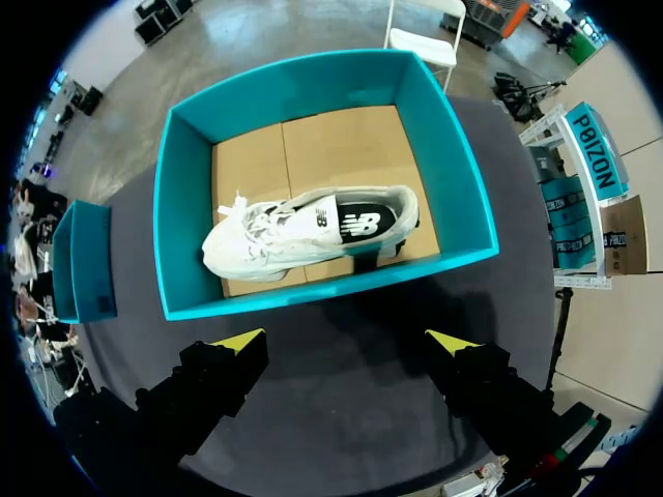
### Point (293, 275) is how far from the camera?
It's roughly 317 mm from the lens.

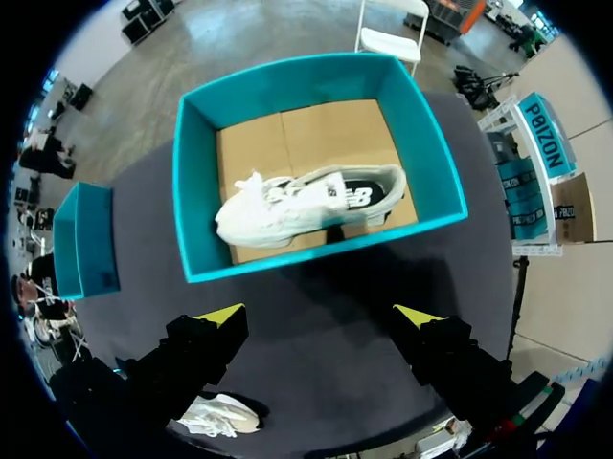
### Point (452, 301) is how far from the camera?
It's roughly 351 mm from the lens.

